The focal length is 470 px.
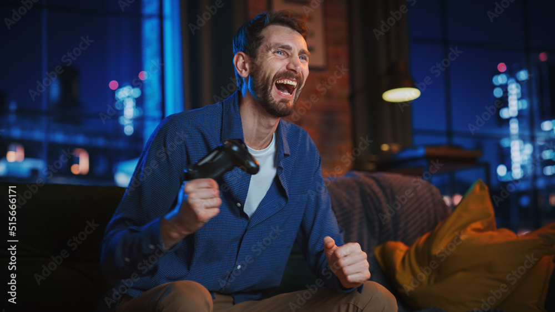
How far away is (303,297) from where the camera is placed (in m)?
1.30

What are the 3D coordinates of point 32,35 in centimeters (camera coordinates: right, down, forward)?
(-211, -104, 404)

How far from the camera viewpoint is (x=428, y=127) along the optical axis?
205 inches

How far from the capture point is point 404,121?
436cm

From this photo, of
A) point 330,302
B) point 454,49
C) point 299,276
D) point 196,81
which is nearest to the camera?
point 330,302

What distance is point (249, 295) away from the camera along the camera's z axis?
141cm

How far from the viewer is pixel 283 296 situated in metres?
1.33

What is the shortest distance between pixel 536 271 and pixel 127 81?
3725 millimetres

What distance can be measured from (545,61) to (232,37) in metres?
4.49

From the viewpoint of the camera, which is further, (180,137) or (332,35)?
(332,35)

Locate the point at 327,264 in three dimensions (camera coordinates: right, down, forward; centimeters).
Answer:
(14, 30, 131)

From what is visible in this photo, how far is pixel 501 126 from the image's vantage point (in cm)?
581

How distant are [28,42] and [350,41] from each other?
9.45 feet

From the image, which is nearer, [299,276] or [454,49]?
[299,276]

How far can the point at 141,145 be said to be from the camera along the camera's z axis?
167 inches

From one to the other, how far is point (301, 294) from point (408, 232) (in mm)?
909

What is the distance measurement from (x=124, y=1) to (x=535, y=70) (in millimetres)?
5021

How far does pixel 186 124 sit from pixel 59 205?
569 mm

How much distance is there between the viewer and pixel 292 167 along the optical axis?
150 cm

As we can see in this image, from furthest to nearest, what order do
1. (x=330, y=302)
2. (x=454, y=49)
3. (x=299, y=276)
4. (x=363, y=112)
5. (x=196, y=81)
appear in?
1. (x=454, y=49)
2. (x=363, y=112)
3. (x=196, y=81)
4. (x=299, y=276)
5. (x=330, y=302)

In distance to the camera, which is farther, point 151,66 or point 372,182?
point 151,66

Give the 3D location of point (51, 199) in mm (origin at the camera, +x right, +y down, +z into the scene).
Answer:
(-744, 142, 1544)

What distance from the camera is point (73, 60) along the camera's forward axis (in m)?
4.27
